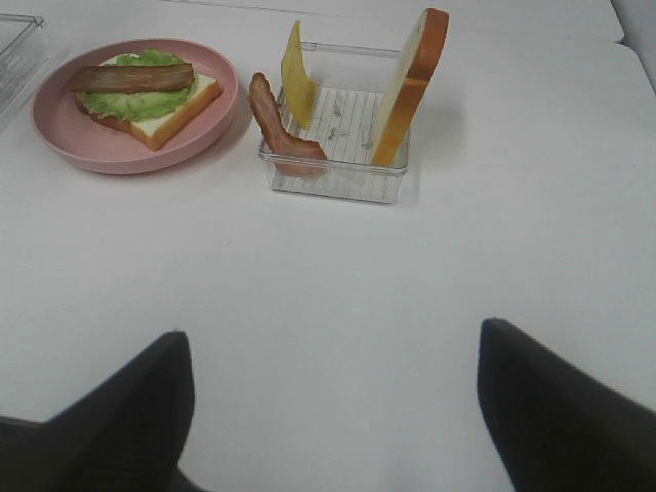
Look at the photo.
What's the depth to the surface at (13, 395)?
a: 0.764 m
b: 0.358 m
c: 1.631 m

b

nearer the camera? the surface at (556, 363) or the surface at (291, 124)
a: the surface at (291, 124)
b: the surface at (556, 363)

b

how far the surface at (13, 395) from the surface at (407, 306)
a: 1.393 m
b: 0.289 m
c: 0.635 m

b

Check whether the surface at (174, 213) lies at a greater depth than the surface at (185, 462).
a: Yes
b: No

a

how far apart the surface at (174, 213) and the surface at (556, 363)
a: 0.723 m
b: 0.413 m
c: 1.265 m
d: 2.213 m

b

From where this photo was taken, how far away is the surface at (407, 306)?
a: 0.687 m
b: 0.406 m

b

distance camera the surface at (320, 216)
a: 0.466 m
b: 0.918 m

a

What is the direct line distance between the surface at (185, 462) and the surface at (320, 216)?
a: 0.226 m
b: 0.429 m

a

